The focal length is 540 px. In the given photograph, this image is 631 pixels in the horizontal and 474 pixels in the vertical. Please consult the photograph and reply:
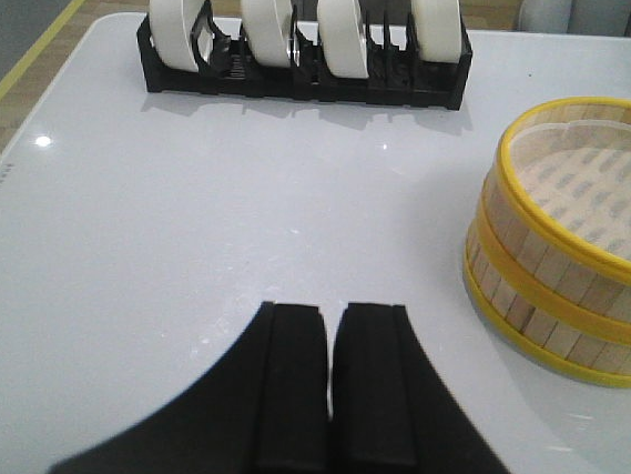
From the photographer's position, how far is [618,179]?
463 mm

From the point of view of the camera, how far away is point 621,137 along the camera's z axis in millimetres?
491

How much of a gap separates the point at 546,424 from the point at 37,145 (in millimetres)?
574

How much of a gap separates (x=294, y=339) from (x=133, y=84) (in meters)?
0.681

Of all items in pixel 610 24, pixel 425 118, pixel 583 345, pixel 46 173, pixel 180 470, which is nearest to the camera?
pixel 180 470

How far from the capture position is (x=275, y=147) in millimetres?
628

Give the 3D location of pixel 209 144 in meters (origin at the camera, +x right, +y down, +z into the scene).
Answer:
(-0.122, -0.106, 0.627)

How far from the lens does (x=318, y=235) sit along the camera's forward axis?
532 millimetres

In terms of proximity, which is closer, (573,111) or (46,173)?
(573,111)

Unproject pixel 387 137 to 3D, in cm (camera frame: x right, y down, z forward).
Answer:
(8.7, -12.0, 64.9)

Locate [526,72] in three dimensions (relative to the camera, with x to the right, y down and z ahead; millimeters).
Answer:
(299, -233, 761)

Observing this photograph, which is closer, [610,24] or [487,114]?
[487,114]

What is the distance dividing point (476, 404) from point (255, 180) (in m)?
0.316

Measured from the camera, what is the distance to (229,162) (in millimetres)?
607

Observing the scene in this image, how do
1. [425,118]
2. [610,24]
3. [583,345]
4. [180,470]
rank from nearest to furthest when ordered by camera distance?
[180,470], [583,345], [425,118], [610,24]

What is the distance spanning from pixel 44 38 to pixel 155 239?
231.4 centimetres

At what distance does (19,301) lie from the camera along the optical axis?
0.470 m

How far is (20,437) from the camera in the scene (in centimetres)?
39.1

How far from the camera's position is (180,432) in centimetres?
7.3

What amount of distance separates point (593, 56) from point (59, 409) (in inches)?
32.28

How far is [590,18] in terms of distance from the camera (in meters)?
0.944

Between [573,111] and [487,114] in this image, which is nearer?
[573,111]

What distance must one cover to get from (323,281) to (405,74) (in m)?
0.344
